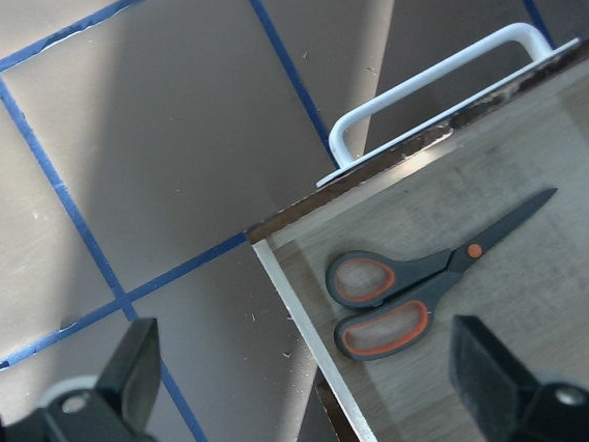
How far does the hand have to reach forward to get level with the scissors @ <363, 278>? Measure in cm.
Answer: Roughly 19.3 cm ahead of the tips.
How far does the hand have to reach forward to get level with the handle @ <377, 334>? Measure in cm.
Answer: Roughly 18.1 cm ahead of the tips.
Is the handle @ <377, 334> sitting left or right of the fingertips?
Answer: right
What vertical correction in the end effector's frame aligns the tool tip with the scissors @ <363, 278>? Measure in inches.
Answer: The gripper's vertical error to the scissors @ <363, 278>, expressed in its own frame, is 2.2 in down.
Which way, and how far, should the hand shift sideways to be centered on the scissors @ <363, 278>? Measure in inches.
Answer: Roughly 2.1 in to the right for the scissors @ <363, 278>.
